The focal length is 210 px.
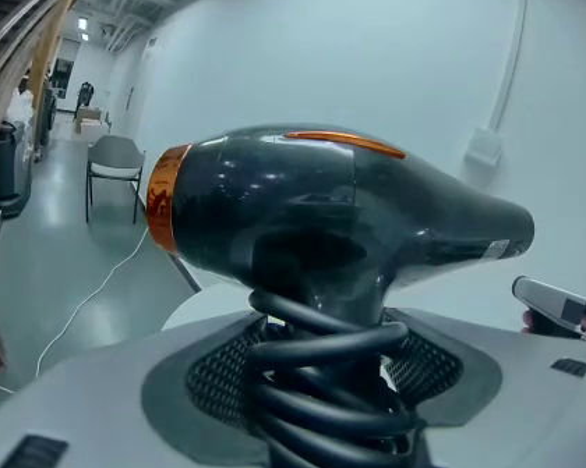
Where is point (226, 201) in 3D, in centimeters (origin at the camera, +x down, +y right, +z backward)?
(-1.3, -2.7, -8.4)

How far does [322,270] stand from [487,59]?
780 mm

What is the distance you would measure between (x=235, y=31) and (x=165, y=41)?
1624mm

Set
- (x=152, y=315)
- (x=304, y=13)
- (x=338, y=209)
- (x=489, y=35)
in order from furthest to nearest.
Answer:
(x=152, y=315) → (x=304, y=13) → (x=489, y=35) → (x=338, y=209)

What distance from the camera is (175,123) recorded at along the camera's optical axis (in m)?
1.411

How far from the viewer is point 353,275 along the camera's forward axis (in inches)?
3.51

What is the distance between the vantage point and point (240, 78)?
3.064ft

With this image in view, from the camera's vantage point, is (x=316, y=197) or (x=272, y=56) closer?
(x=316, y=197)

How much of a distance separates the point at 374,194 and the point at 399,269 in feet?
0.127

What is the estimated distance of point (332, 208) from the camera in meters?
0.080

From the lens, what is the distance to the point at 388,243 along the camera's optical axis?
0.277 ft

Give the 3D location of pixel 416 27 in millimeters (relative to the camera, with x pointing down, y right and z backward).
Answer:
(-687, 381, -420)

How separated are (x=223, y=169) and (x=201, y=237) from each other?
0.102ft

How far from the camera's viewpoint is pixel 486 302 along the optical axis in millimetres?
451

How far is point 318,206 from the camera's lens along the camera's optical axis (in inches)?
3.17

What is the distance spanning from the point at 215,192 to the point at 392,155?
8.0 cm

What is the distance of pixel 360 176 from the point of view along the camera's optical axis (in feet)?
0.264

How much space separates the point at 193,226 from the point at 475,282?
27.08 inches

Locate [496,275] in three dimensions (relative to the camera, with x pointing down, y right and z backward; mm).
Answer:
(138, 557, -428)

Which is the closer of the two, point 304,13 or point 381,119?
point 381,119

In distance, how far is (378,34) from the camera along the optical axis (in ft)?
1.644

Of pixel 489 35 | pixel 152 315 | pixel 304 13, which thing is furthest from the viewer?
pixel 152 315

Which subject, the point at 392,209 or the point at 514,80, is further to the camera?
the point at 514,80
